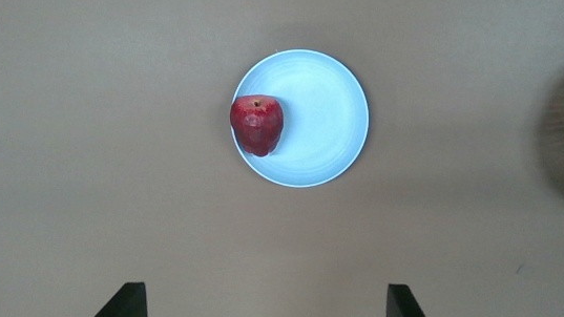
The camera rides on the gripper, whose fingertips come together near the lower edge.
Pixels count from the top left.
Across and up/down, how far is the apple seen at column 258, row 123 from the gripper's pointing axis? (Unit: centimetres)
3.5 cm left / 7.0 cm up
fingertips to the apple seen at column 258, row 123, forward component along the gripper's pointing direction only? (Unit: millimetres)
~391 mm
